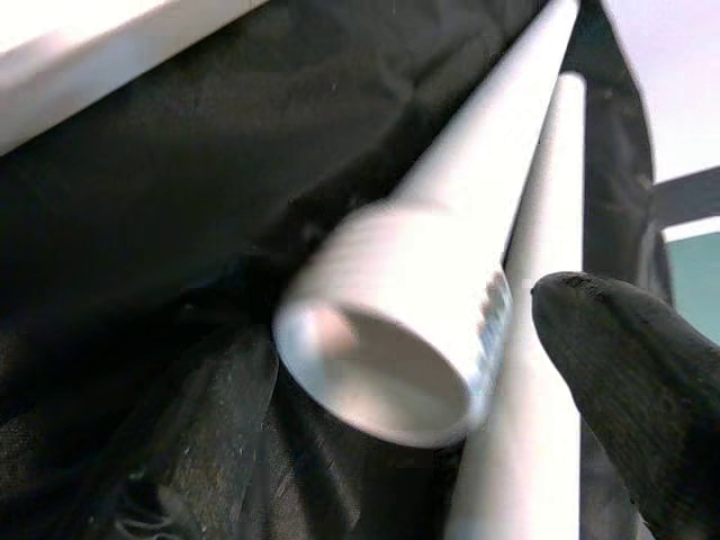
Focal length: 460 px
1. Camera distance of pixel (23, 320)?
0.082 m
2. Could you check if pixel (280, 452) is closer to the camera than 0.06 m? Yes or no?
no
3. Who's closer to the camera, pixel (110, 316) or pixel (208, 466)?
pixel (208, 466)
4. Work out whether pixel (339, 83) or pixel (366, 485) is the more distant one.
pixel (339, 83)
